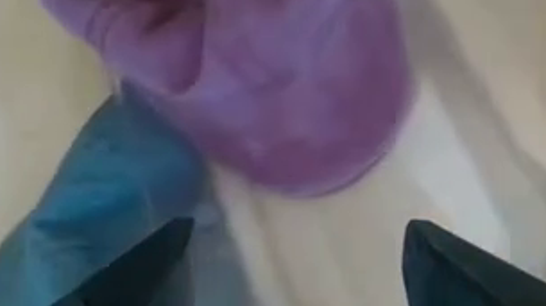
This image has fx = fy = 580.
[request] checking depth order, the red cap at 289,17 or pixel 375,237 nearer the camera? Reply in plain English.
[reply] The red cap at 289,17 is nearer.
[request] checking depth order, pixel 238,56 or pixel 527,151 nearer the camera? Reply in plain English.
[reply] Pixel 238,56 is nearer.
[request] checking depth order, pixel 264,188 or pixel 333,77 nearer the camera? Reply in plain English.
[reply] Pixel 333,77 is nearer.
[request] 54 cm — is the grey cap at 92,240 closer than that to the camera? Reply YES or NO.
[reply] YES
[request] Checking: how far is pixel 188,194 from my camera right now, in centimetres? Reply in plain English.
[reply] Estimated at 37.5 cm.
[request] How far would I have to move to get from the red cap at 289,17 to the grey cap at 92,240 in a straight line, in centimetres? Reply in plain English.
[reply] The distance is about 17.9 cm.
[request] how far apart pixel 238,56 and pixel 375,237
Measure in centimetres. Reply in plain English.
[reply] Roughly 13.9 cm.
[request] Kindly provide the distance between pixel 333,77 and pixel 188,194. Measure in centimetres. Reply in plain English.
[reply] It comes to 13.0 cm.
